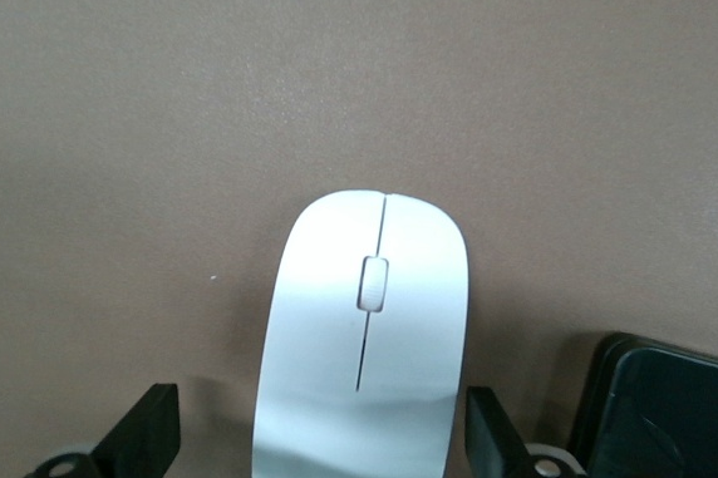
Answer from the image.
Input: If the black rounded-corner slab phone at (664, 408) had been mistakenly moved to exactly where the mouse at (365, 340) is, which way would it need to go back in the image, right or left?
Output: Right
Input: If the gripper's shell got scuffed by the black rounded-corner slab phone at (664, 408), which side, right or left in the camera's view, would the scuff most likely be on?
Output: Right
